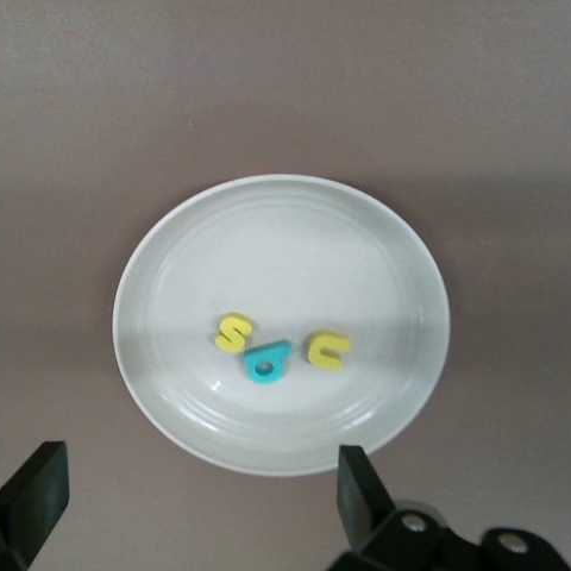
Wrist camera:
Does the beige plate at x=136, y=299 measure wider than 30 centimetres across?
No
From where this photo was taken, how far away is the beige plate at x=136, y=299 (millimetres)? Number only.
278
